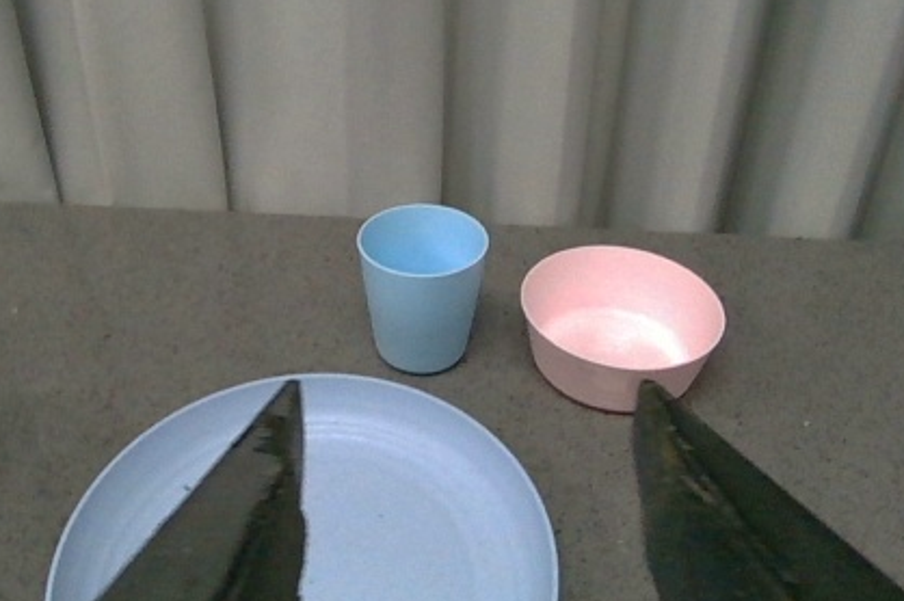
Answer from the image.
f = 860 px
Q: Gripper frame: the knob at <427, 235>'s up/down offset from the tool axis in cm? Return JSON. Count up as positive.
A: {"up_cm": null}
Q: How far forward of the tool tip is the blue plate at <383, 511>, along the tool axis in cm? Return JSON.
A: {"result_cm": 22.3}
